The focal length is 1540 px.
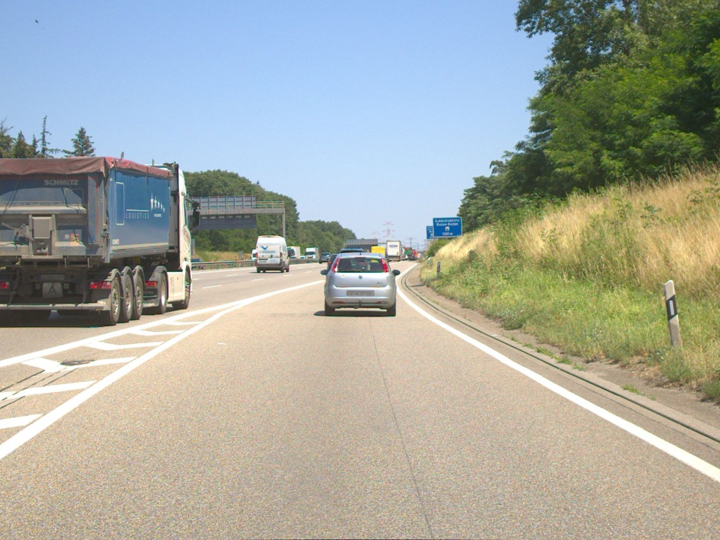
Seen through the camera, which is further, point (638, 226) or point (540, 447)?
point (638, 226)

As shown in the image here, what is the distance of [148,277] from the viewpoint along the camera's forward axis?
3340cm

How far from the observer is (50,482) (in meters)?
9.78

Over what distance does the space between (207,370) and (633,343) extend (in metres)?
5.74

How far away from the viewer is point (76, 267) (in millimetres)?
29562

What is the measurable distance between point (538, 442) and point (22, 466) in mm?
3872

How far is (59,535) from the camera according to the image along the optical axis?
8.05 m

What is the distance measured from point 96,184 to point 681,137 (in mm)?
21197

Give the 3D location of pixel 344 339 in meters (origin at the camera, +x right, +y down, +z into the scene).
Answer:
(-0.23, 1.06, 23.52)

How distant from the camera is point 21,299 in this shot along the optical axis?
2907cm

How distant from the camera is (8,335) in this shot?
24315mm

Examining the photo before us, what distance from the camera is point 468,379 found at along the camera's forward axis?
17.0 metres

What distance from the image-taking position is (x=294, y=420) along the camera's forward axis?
13133 millimetres

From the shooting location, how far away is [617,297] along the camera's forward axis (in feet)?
86.3

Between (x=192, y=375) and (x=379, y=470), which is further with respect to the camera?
(x=192, y=375)

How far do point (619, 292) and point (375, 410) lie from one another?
13327 mm

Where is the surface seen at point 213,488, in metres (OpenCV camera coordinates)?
(-0.91, 1.34, 9.51)

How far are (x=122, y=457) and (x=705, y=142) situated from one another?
115ft

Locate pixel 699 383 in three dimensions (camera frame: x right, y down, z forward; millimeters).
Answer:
(3556, 1178, 16179)

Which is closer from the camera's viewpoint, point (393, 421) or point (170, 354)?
point (393, 421)

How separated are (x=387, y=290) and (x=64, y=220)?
27.0ft

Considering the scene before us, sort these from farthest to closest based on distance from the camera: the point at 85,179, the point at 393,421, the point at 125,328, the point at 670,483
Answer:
1. the point at 85,179
2. the point at 125,328
3. the point at 393,421
4. the point at 670,483

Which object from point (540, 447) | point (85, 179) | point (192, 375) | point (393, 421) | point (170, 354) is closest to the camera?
point (540, 447)
